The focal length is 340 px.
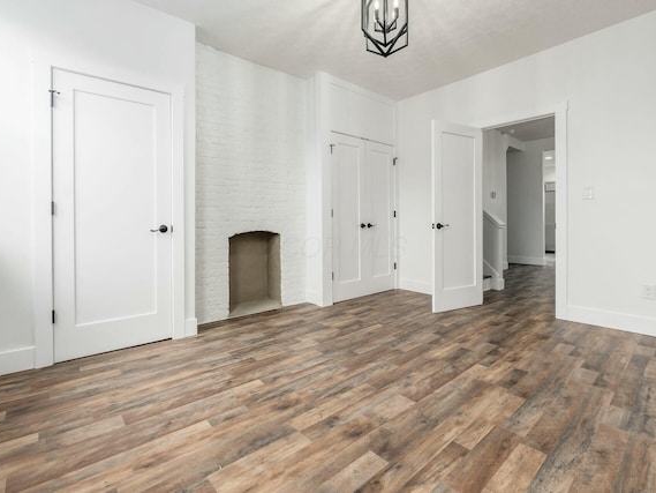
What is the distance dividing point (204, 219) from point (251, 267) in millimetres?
970

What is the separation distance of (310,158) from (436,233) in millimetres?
1761

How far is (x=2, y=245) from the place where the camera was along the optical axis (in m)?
2.28

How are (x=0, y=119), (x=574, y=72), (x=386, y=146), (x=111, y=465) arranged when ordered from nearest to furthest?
1. (x=111, y=465)
2. (x=0, y=119)
3. (x=574, y=72)
4. (x=386, y=146)

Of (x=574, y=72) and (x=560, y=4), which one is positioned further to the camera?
(x=574, y=72)

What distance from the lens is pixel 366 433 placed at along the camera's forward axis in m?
1.56

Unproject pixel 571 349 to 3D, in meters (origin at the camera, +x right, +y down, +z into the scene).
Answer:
(1.87, 0.79, 2.56)

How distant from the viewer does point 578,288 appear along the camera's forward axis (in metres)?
3.29

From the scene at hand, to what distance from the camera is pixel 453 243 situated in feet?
12.7

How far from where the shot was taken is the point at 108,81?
8.59 feet

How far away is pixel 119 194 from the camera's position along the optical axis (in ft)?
8.82

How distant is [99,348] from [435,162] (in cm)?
358

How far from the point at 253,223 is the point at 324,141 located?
1.30m

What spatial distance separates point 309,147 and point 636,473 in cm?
386

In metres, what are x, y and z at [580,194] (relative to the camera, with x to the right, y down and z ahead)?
(2.47, -0.51, 3.25)

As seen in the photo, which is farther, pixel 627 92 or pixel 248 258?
pixel 248 258

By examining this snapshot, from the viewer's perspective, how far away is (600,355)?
8.01ft

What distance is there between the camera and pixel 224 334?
3063 mm

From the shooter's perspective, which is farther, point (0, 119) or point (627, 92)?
point (627, 92)

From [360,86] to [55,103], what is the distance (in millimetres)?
3246

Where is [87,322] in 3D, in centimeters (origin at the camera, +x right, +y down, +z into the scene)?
(-182, 58, 258)

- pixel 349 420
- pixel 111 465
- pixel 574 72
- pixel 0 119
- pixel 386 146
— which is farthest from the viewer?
pixel 386 146

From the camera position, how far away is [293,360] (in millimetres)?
2420
